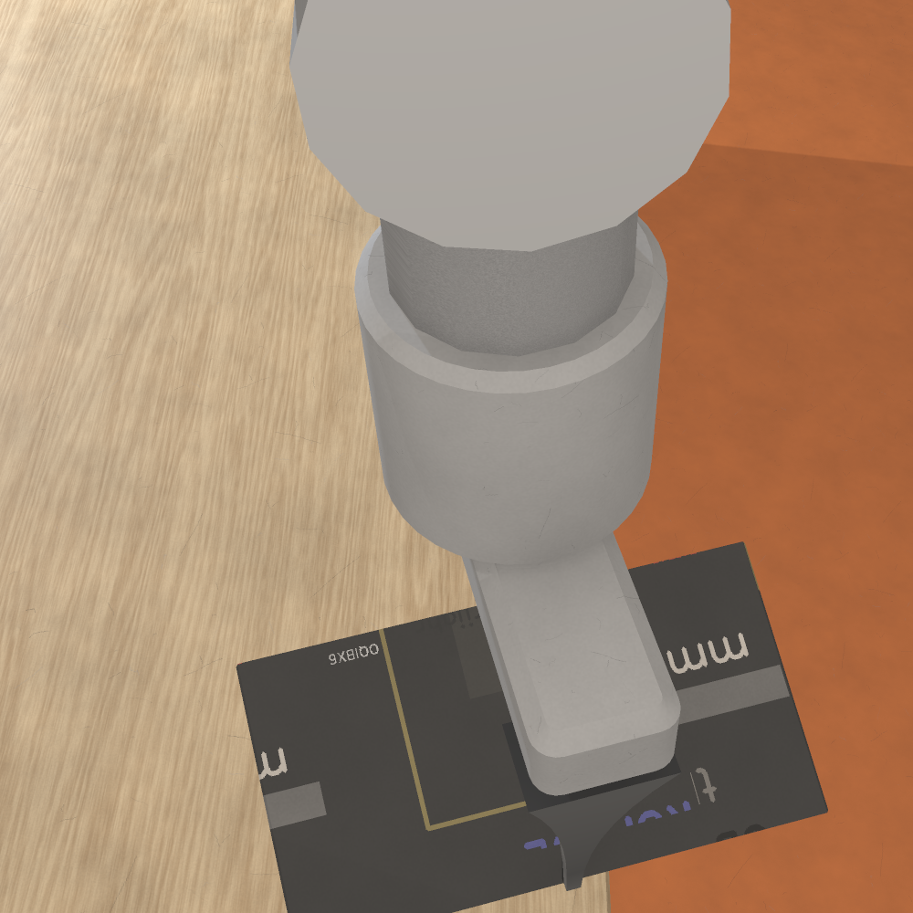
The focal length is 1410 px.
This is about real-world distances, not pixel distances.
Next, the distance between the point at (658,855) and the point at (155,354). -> 46.4 cm
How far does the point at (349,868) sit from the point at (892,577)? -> 125.2 cm
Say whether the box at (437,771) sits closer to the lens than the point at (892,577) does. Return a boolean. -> true
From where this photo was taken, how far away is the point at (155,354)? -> 78.9 cm
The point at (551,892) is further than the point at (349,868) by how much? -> 17.7 cm
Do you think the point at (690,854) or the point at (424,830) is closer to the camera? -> the point at (424,830)
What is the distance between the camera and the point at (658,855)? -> 42.9 cm
